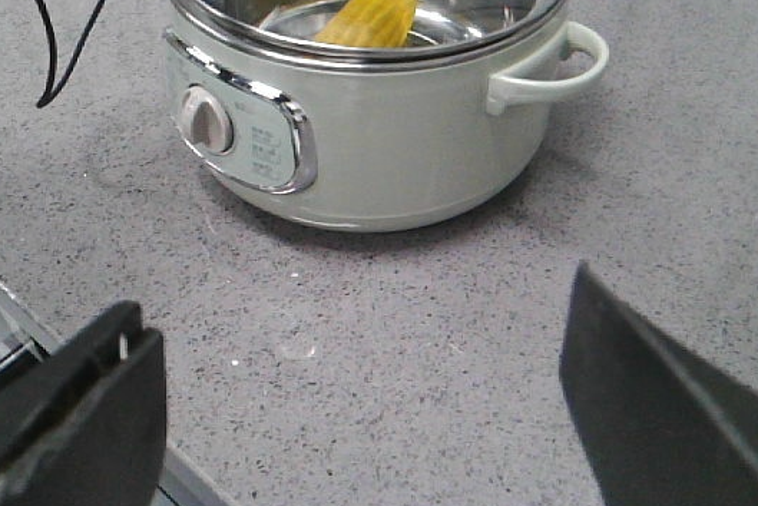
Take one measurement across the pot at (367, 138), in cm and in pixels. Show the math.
Physical span ≈ 23.3 cm
Opposite edges: (168, 56), (605, 43)
Span in the image = √((605 - 168)² + (56 - 43)²) = 437 px
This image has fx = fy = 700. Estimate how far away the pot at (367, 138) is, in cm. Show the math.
Distance from the camera = focal length × physical span / span in the image = 700 × 23.3 / 437 = 37.3 cm
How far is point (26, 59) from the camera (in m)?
0.575
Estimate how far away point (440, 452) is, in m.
0.335
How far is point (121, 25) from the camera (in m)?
0.613
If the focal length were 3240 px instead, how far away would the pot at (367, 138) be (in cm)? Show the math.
Distance from the camera = focal length × physical span / span in the image = 3240 × 23.3 / 437 = 172.8 cm
